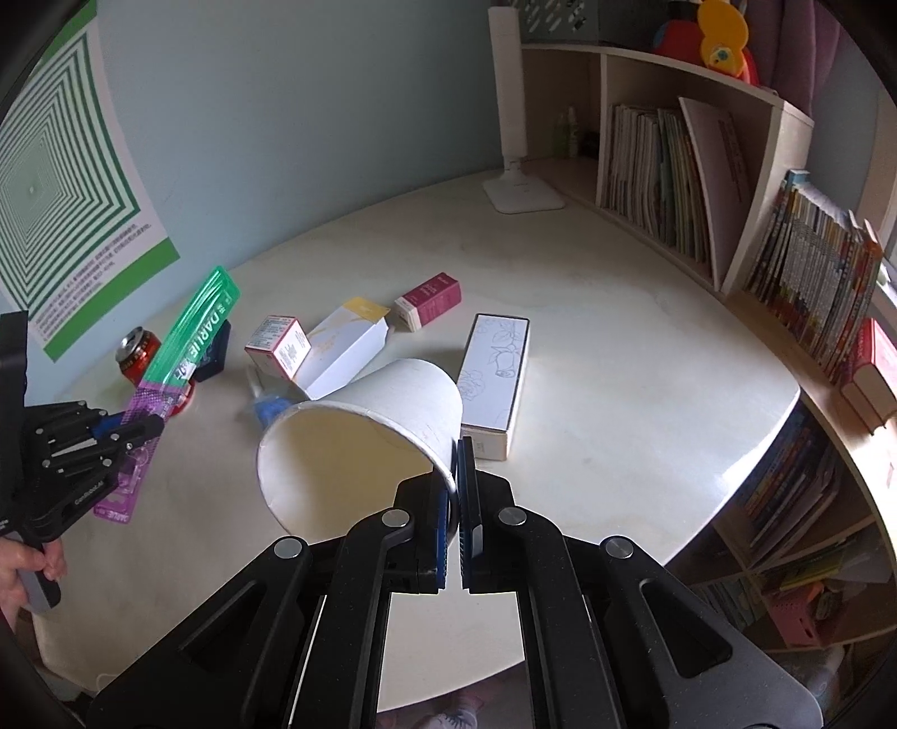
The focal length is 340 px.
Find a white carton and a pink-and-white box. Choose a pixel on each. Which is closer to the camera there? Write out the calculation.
White carton: pixel (278, 345), depth ≈ 26.9 cm
Pink-and-white box: pixel (437, 294), depth ≈ 35.2 cm
Depths: 26.9 < 35.2
Answer: white carton
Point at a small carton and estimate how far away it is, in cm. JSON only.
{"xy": [350, 337], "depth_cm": 31.7}
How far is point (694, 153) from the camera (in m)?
0.29
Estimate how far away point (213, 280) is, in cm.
21.5
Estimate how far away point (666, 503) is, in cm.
21.5
